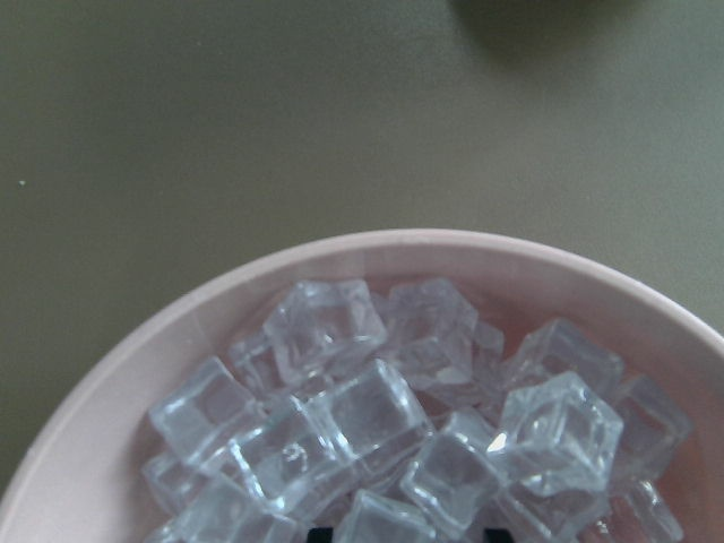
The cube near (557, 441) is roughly 3 cm across.
